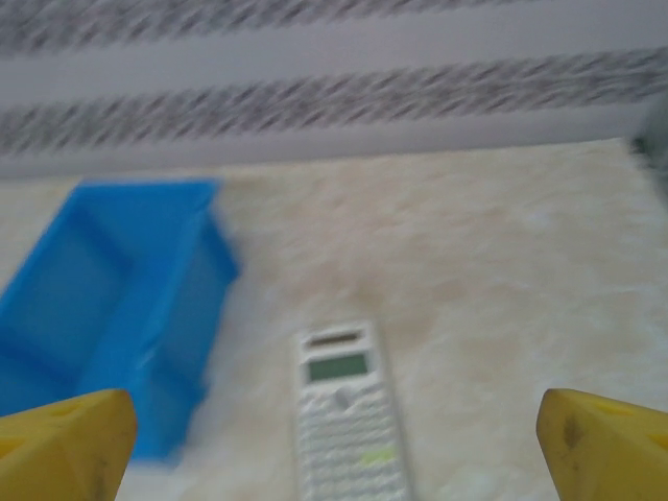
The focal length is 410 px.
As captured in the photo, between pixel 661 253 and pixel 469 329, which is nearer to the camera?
pixel 469 329

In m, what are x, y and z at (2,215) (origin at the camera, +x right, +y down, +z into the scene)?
(-0.467, -0.056, 0.571)

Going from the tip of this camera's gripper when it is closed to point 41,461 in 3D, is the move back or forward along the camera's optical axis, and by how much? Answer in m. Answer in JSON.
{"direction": "back", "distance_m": 0.028}

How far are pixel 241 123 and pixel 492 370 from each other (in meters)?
0.425

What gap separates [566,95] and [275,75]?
1.185 feet

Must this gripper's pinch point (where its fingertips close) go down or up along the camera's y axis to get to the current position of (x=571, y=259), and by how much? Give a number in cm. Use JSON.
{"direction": "up", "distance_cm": 3.1}

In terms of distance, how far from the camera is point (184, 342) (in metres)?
0.343

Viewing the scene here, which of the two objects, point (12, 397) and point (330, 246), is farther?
point (330, 246)

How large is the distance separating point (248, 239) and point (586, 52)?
1.462 ft

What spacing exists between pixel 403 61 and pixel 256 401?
1.330ft

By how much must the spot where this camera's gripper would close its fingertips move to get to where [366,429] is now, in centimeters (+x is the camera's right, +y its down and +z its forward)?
(2.6, 10.6, 23.7)

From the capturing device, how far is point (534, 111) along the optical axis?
0.523 metres

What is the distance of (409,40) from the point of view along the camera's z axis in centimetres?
46.0

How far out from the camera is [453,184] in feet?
1.665

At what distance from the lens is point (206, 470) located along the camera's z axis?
33.9cm

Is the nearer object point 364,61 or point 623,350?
point 623,350

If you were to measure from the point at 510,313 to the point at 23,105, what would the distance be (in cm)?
64.5

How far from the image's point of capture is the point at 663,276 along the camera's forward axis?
1.310 feet

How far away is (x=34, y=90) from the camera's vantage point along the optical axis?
51.5cm

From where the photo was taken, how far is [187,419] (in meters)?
0.352

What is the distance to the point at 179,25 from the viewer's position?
452 millimetres

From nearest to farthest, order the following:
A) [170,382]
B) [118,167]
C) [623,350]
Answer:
1. [170,382]
2. [623,350]
3. [118,167]

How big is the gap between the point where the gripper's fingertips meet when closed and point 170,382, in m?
0.266

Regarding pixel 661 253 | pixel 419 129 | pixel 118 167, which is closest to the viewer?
pixel 661 253

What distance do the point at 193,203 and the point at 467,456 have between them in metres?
0.333

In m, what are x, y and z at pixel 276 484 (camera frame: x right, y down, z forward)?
(-0.046, 0.184, 0.326)

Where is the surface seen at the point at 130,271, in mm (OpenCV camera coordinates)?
(-236, 20, 474)
